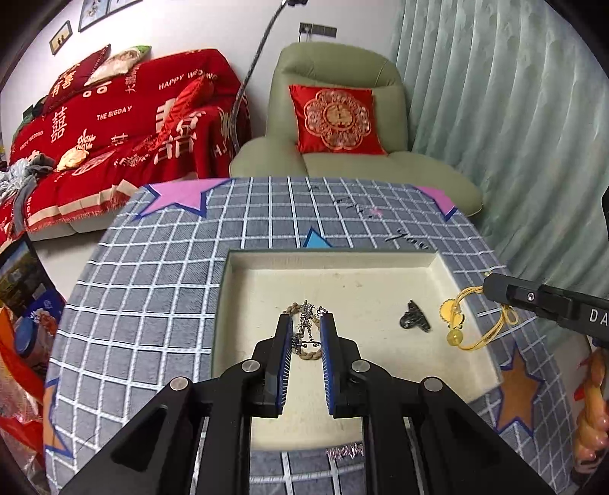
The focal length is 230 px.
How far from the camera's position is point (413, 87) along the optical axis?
1039 mm

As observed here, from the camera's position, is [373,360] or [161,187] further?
[161,187]

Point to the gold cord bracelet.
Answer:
(458,321)

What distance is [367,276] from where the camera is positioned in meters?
0.302

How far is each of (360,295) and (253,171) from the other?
51.3 centimetres

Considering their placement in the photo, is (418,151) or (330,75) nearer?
(330,75)

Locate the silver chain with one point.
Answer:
[305,324]

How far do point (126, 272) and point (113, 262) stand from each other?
0.135 ft

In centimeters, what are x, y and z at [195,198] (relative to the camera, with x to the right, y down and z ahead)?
(-21.4, -11.9, 40.3)

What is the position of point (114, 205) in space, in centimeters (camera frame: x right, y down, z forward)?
(-84.3, -24.3, 74.8)

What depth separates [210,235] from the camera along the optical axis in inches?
13.14

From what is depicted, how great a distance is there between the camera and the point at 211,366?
172 mm

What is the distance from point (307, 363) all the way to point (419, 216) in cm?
37.3

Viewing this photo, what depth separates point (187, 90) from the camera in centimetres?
72.0

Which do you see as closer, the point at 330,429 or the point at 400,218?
the point at 330,429

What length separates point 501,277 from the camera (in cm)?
12.0

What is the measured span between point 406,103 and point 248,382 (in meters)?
1.581

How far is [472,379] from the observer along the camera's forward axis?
203 millimetres

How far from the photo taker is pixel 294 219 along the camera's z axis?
378mm
